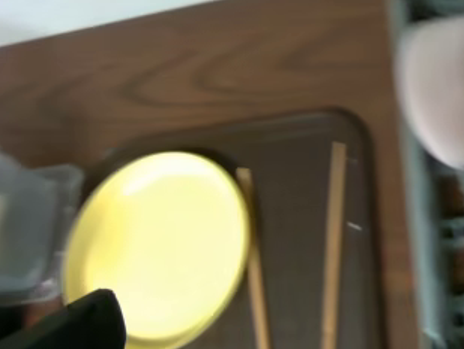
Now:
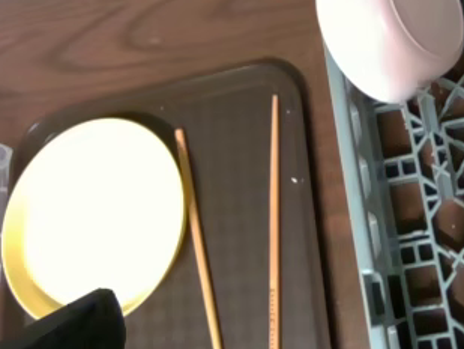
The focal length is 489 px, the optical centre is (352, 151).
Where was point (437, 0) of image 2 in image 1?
out of view
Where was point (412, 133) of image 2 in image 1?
out of view
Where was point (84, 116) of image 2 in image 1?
[156, 147]
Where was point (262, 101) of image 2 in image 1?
[324, 147]
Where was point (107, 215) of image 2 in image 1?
[165, 245]
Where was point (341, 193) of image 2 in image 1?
[404, 249]
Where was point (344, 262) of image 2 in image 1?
[401, 318]
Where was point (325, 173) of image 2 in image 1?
[382, 228]
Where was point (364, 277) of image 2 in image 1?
[423, 336]
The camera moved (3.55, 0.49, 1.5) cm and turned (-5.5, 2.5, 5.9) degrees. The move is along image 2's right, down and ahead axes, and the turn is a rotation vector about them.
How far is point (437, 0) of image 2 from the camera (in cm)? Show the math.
Match in image 1: out of view, so can't triangulate
Depth ≈ 33.3 cm
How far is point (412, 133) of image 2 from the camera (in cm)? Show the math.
Match in image 1: out of view, so can't triangulate
Depth ≈ 39.0 cm
